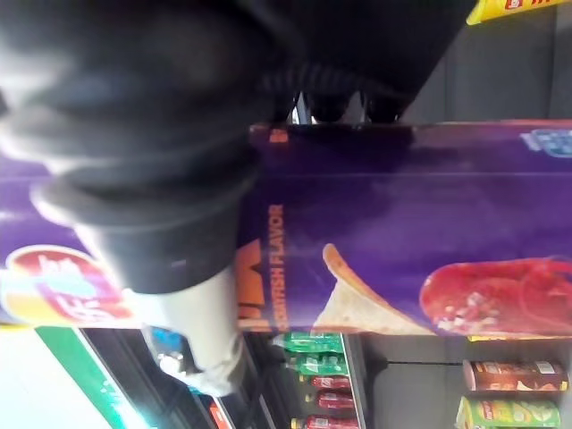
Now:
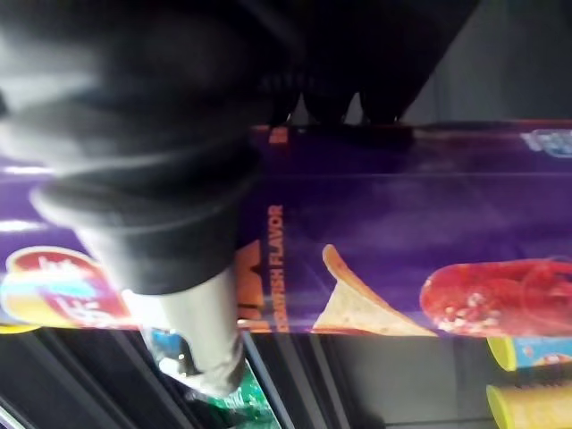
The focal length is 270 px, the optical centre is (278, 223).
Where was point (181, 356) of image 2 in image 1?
on the gripper
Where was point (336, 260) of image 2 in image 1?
moved
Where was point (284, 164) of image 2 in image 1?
on the gripper
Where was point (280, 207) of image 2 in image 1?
moved
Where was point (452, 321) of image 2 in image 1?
on the gripper
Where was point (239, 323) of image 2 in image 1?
on the gripper
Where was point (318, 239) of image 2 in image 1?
moved
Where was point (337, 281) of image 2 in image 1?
moved
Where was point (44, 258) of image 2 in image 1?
moved
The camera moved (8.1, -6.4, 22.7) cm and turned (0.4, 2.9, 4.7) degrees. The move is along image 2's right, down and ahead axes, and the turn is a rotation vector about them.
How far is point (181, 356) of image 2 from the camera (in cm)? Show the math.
In image 1: it moves with the camera, so can't triangulate
Depth: about 7.3 cm
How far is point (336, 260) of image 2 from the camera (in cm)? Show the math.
In image 1: it moved, so can't triangulate
Depth: about 7.3 cm
